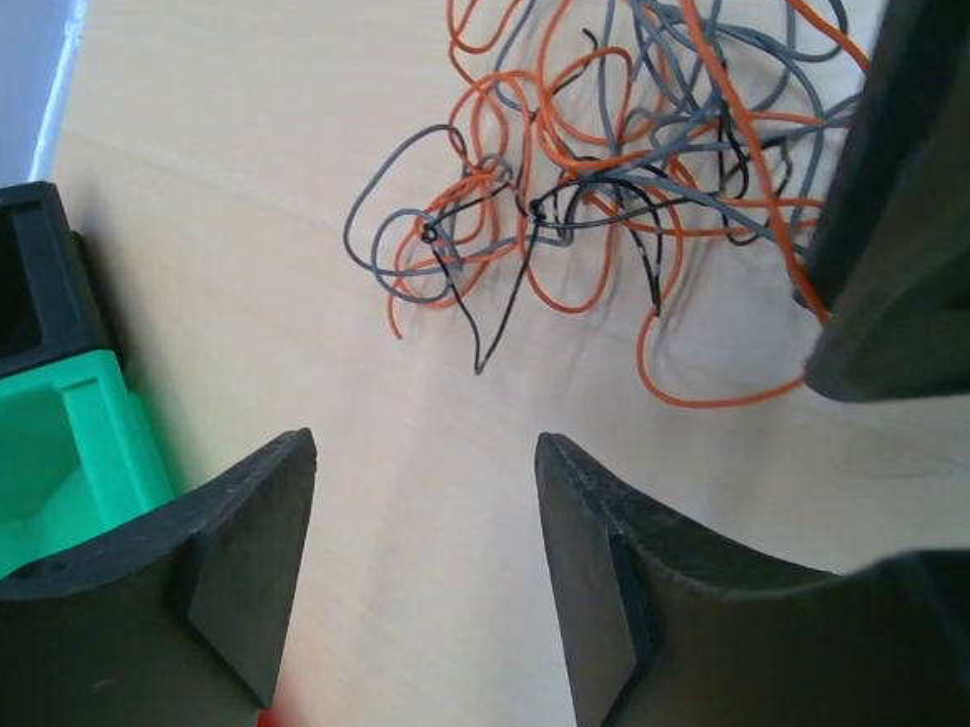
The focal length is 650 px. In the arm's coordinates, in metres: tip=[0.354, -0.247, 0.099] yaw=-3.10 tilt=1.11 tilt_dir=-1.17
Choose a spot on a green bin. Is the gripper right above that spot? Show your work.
Green bin: pixel (12, 446)
Where the gripper would land: (576, 440)
Offset right in the picture ≈ -0.299 m
Offset up in the picture ≈ -0.001 m
Picture right, in the arm's axes = (cos(yaw), sin(yaw)) = (cos(-3.10), sin(-3.10)) = (-0.999, -0.042)
Picture up, in the arm's axes = (-sin(yaw), cos(yaw)) = (0.042, -0.999)
Move = offset right × picture right + offset up × picture up = -0.299 × (-0.999, -0.042) + (-0.001) × (0.042, -0.999) = (0.299, 0.014) m
New position = tip + move = (0.354, -0.247) + (0.299, 0.014) = (0.653, -0.233) m
Length of the move = √(0.299² + 0.014²) = 0.299 m
Lined up (within 0.02 m)? 0.299 ≥ 0.02, so no
